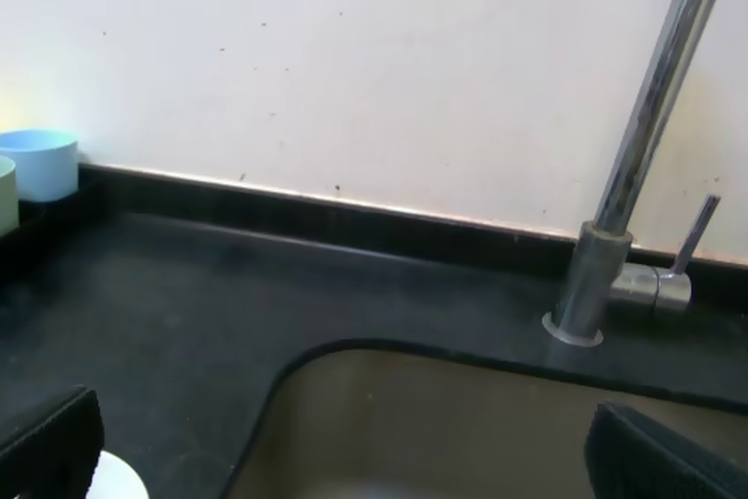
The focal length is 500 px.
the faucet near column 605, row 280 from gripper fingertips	34.3 cm.
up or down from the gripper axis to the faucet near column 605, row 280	Down.
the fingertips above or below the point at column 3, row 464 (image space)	Above.
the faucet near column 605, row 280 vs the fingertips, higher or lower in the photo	Higher.
